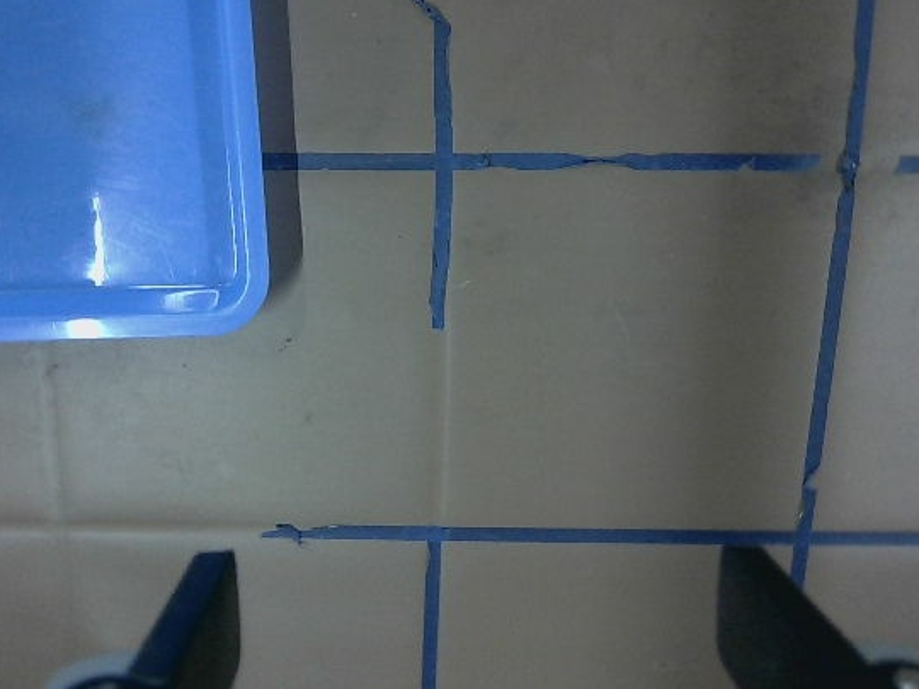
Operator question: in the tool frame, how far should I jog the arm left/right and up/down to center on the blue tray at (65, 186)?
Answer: Shift 8.7 inches to the left and 3.1 inches up.
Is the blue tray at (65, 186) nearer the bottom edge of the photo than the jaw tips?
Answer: No.
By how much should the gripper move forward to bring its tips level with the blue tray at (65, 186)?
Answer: Something like 12.6 inches.
